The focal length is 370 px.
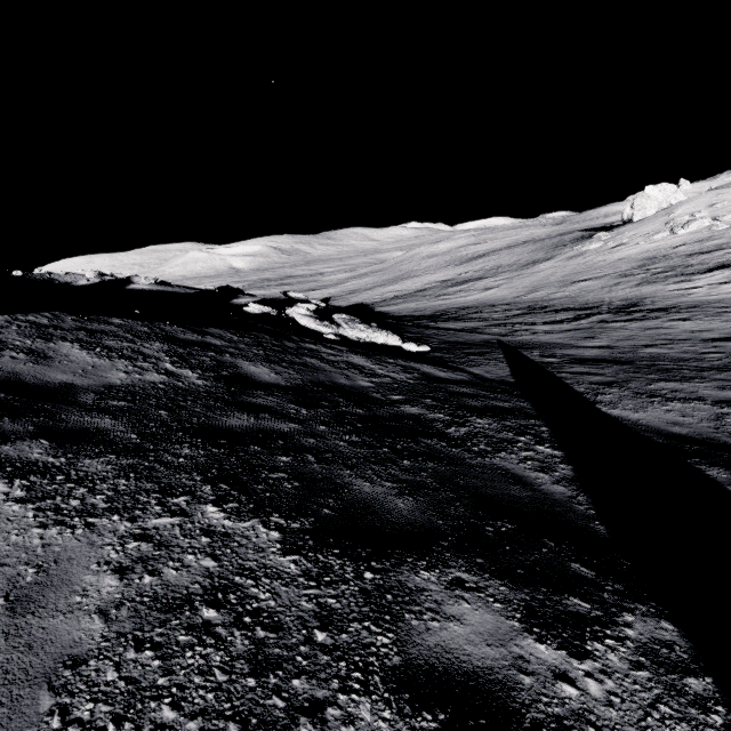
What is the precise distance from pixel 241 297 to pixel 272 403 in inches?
981

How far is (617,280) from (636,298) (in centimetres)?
548

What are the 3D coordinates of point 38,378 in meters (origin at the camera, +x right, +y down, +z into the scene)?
(-4.34, 0.17, 4.84)

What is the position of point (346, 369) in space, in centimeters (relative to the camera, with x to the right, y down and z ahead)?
(-42, 9, 819)

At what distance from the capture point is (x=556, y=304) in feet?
72.6

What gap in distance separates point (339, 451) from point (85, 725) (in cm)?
289

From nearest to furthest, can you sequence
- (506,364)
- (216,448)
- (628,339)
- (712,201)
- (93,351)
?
(216,448)
(93,351)
(506,364)
(628,339)
(712,201)

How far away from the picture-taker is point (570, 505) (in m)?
3.87

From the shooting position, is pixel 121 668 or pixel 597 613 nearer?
pixel 121 668

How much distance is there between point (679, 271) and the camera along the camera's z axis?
2248 centimetres

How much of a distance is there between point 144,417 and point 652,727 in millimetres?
4872

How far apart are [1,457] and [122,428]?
0.96 m

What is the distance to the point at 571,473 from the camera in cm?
449

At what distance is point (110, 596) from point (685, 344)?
1575 centimetres

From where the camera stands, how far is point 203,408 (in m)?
4.86

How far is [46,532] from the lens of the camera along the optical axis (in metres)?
2.44

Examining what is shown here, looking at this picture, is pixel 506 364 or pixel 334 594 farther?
pixel 506 364

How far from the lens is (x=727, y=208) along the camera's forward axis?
1184 inches

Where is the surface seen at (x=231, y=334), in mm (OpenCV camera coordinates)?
(-3273, -766, 8914)

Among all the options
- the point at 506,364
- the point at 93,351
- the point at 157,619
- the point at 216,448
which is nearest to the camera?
the point at 157,619

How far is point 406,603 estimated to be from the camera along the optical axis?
2316mm

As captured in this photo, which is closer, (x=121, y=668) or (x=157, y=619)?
(x=121, y=668)

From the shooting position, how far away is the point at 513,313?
21.9 meters
